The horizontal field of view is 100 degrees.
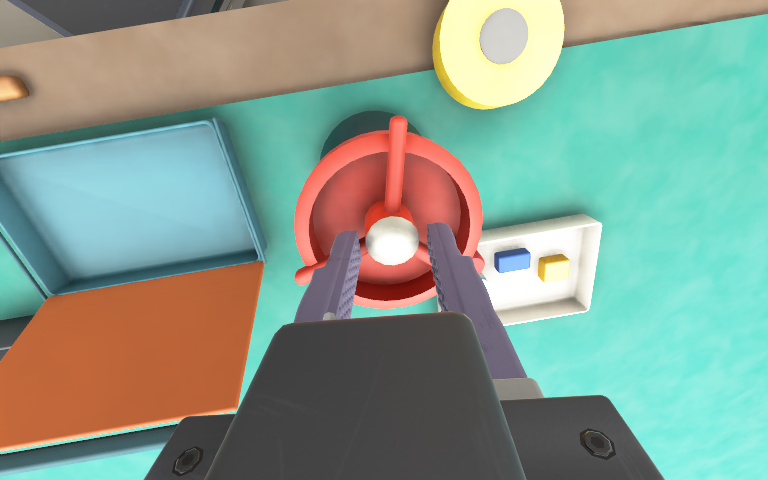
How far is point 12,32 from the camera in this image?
83.7 cm

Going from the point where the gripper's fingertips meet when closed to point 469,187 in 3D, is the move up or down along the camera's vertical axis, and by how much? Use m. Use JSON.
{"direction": "up", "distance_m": 0.028}

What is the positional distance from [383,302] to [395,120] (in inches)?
4.07

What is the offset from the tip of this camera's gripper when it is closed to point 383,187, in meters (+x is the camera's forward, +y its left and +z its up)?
(0.014, 0.005, 0.030)

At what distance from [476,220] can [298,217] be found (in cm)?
9.6

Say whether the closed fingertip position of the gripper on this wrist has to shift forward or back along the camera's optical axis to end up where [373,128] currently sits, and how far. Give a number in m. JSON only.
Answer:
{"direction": "forward", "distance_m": 0.115}

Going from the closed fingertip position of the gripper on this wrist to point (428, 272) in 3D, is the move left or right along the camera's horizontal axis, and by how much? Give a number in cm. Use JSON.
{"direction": "right", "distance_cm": 2.4}

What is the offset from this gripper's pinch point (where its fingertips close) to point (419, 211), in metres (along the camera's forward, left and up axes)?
(0.021, -0.016, 0.018)

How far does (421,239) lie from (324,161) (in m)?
0.076

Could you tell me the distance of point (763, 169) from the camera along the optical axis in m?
0.363

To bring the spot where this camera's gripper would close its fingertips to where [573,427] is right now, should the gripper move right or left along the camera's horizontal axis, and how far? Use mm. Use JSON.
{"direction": "right", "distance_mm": 26}

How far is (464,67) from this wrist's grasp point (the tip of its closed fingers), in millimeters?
186

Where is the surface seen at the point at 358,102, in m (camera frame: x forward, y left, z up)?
(0.302, 0.024, 0.129)

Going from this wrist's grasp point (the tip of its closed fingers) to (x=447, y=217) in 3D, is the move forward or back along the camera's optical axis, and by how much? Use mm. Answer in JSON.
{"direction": "forward", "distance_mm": 24}

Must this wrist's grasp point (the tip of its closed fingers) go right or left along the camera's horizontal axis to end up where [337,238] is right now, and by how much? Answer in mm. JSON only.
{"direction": "left", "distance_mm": 28}

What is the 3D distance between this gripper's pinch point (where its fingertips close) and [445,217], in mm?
43

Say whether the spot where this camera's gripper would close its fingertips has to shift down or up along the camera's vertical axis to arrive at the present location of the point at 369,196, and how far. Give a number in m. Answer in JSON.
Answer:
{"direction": "up", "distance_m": 0.026}

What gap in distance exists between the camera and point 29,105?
0.290 meters

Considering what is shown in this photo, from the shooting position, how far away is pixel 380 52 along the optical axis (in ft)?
0.963

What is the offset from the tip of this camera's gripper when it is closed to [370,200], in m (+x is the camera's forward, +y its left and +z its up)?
(0.016, 0.013, 0.023)
